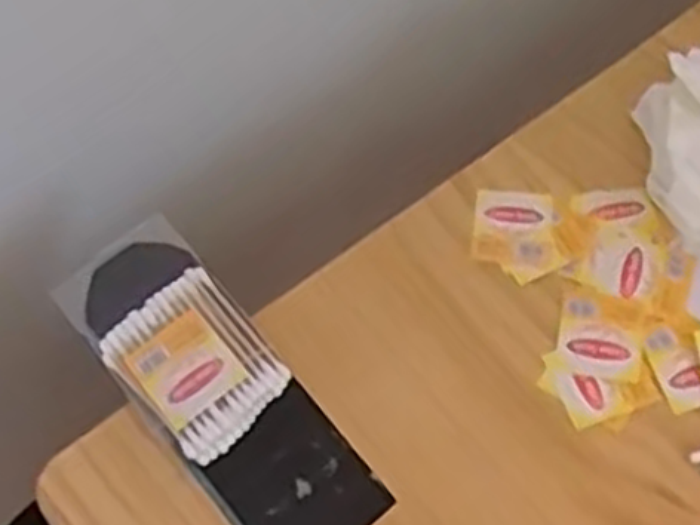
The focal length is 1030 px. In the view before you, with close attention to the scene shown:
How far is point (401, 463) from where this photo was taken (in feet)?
1.50

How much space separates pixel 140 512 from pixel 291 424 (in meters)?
0.07

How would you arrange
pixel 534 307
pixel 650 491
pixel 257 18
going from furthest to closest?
pixel 257 18 > pixel 534 307 > pixel 650 491

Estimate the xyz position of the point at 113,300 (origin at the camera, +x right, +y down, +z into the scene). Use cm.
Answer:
(-10.9, 1.7, 48.3)

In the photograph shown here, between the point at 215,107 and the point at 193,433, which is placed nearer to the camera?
the point at 193,433

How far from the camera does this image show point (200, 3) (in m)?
0.56

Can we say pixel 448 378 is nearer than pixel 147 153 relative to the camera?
Yes

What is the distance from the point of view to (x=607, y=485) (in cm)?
44.9

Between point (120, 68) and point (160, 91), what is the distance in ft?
0.11

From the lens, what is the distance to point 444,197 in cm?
52.3

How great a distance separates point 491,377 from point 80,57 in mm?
261

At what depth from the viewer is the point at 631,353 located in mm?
476

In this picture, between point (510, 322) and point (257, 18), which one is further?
point (257, 18)

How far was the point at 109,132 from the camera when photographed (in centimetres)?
58.5

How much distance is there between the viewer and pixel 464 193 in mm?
527

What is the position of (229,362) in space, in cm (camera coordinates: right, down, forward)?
(-5.4, 4.5, 47.2)

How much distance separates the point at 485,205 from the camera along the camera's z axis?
1.712ft

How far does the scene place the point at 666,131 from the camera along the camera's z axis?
0.51 metres

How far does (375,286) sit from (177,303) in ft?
0.31

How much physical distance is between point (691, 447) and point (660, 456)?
1.5 cm

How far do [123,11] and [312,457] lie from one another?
0.796ft

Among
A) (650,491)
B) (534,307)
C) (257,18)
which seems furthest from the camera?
(257,18)

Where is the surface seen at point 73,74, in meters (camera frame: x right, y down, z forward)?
(-0.142, -0.097, 0.533)
